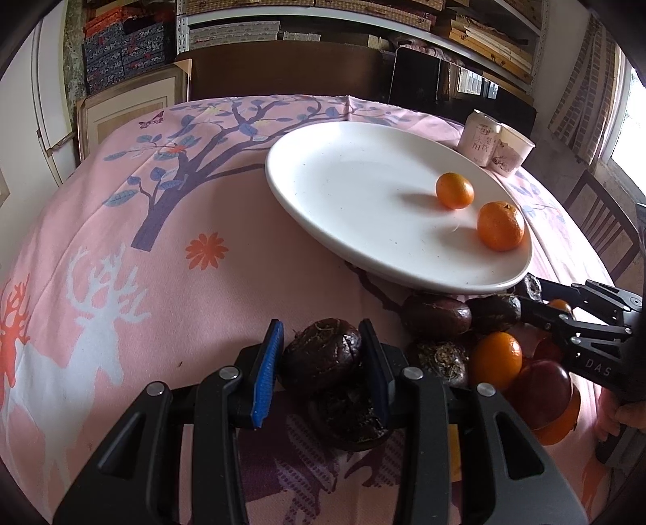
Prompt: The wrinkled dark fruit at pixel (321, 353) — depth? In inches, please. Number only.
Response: 4

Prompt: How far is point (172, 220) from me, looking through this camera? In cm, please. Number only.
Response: 18

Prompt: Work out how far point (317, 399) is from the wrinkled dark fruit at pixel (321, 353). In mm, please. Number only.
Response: 23

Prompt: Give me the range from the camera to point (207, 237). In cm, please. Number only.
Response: 17

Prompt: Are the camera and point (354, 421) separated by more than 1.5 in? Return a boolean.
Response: True

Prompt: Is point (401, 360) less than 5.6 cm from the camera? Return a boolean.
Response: False

